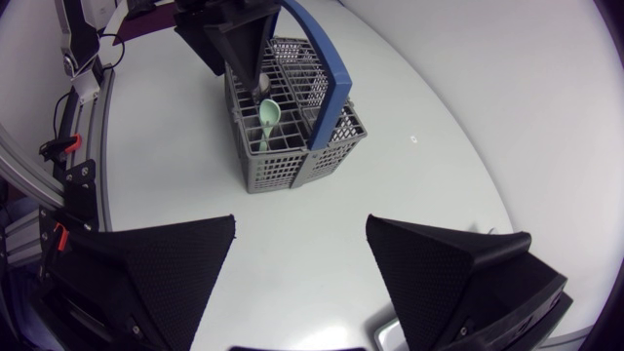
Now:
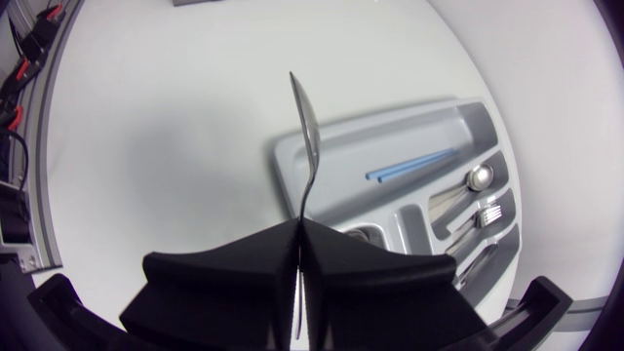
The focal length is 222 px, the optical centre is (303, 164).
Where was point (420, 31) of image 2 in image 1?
[449, 164]
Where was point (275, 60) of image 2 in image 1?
[360, 258]
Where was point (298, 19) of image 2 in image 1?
[368, 203]
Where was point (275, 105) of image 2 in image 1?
[366, 297]
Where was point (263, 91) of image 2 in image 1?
[357, 288]
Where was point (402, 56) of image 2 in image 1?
[439, 208]
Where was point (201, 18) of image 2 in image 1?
[285, 213]
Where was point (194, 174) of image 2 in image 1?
out of view
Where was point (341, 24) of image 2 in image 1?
[398, 196]
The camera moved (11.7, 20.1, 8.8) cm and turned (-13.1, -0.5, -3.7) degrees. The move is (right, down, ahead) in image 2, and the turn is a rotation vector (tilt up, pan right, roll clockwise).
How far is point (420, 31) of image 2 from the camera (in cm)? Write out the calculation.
Same point in image 1: (449, 164)
Lens distortion: too large to triangulate
Depth ≈ 36.3 cm
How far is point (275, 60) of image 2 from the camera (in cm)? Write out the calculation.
Same point in image 1: (360, 258)
Lens distortion: too large to triangulate
Depth ≈ 24.7 cm
